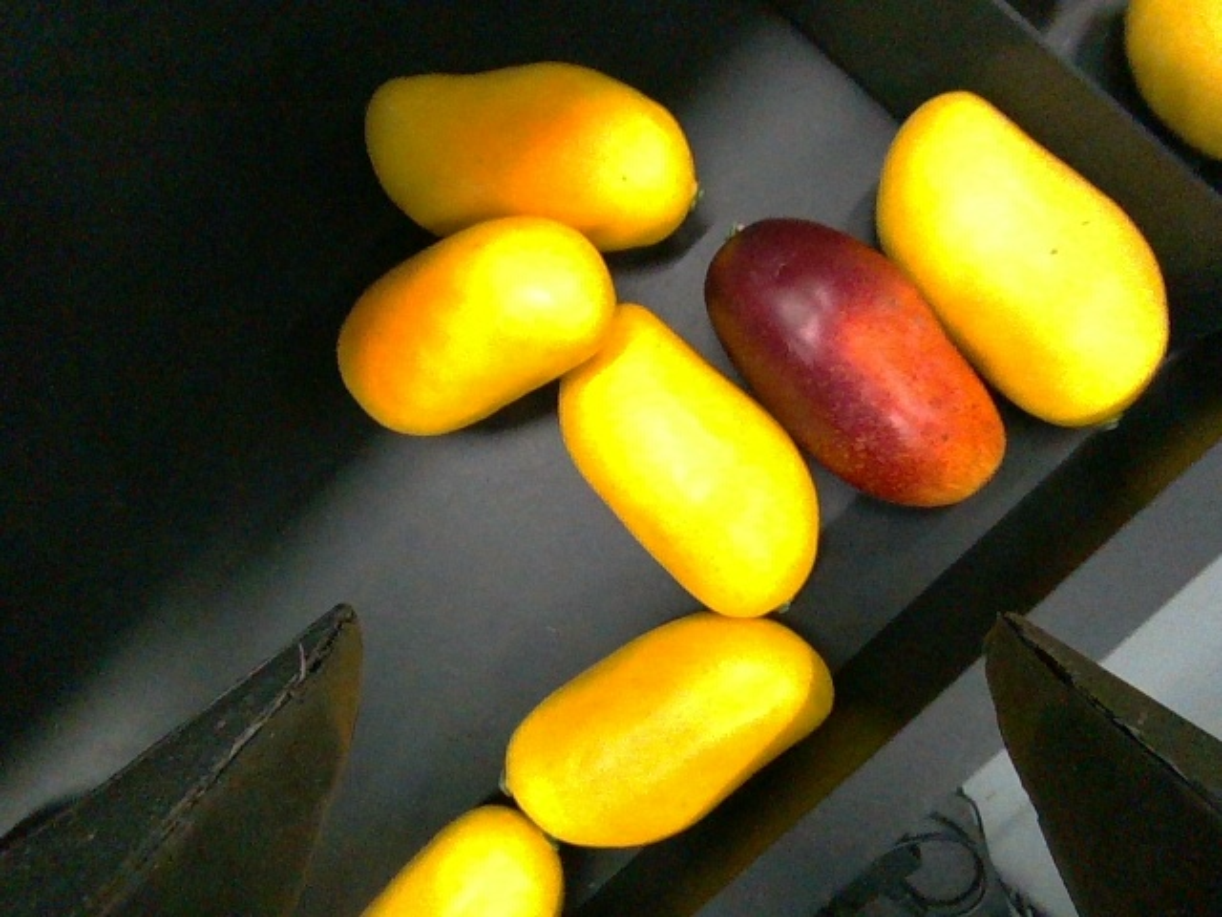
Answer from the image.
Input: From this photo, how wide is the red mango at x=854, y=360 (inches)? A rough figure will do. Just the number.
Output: 2
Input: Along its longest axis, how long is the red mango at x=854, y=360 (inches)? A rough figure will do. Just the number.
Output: 4
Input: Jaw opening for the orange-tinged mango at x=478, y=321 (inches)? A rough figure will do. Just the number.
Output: 2
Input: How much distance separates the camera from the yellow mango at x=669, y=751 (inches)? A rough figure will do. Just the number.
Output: 10
